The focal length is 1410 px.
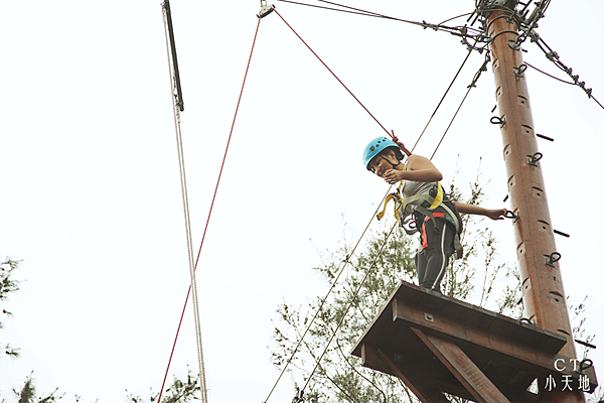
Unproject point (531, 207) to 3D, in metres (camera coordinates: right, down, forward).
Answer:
(1.68, 0.04, 10.37)

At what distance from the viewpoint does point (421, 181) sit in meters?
9.31

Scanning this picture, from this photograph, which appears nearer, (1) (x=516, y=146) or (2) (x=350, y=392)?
(1) (x=516, y=146)

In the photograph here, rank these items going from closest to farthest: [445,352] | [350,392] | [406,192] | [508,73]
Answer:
[445,352] < [406,192] < [508,73] < [350,392]

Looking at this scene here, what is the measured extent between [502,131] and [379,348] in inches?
125

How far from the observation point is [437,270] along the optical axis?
921 cm

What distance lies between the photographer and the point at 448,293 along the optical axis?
1712 cm

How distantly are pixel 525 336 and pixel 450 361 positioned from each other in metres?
0.76

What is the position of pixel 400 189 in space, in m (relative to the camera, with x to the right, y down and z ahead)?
(0.70, -0.08, 10.04)

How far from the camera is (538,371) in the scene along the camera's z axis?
8.82m

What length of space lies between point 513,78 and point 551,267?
8.52ft

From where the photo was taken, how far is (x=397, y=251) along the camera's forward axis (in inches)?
716

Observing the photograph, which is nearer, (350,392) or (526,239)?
(526,239)

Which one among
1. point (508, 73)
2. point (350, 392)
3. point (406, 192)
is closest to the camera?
point (406, 192)

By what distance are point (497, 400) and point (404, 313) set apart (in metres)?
0.74

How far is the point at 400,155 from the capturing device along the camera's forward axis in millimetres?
10328

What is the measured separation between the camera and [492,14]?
42.8 ft

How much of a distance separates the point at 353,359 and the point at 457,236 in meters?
7.39

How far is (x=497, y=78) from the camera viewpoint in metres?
12.1

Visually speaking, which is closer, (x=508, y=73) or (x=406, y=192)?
(x=406, y=192)

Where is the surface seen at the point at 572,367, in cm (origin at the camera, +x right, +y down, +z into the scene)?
(167, 103, 873)

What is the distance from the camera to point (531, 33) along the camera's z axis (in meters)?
13.4

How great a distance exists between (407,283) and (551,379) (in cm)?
133
